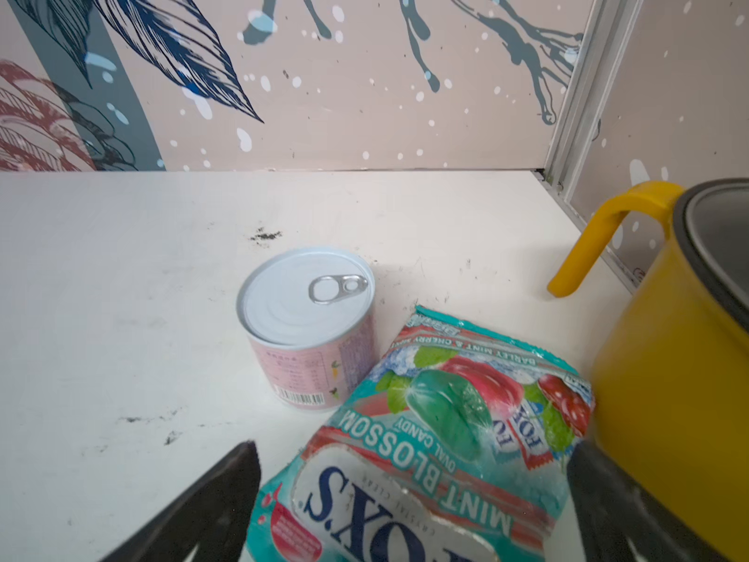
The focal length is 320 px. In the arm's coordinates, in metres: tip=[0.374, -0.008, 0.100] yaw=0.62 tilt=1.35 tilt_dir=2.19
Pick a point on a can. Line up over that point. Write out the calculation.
Can: pixel (308, 331)
Spot straight below the gripper: (410, 517)
Gap right in the image: about -0.053 m
Gap up in the image: about 0.064 m
Image right, in the arm's axes = (cos(yaw), sin(yaw)) = (cos(0.62), sin(0.62)) = (0.814, 0.581)
Image up, in the arm's axes = (-sin(yaw), cos(yaw)) = (-0.581, 0.814)
Move = gap right * image right + gap up * image up = -0.053 * (0.814, 0.581) + 0.064 * (-0.581, 0.814) = (-0.080, 0.021) m
Target = tip + move = (0.374, -0.008) + (-0.080, 0.021) = (0.294, 0.013) m
Length of the move = sqrt((-0.080)^2 + 0.021^2) = 0.083 m
Already lined up (within 0.02 m)? 0.083 >= 0.02, so no
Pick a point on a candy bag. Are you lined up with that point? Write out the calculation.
Candy bag: pixel (430, 437)
Spot straight below the gripper: (410, 517)
Gap right in the image: about 0.008 m
Gap up in the image: about 0.029 m
Image right, in the arm's axes = (cos(yaw), sin(yaw)) = (cos(0.62), sin(0.62)) = (0.814, 0.581)
Image up, in the arm's axes = (-sin(yaw), cos(yaw)) = (-0.581, 0.814)
Move = gap right * image right + gap up * image up = 0.008 * (0.814, 0.581) + 0.029 * (-0.581, 0.814) = (-0.010, 0.028) m
Target = tip + move = (0.374, -0.008) + (-0.010, 0.028) = (0.364, 0.020) m
Length of the move = sqrt((-0.010)^2 + 0.028^2) = 0.030 m
Lined up (within 0.02 m)? 0.030 >= 0.02, so no
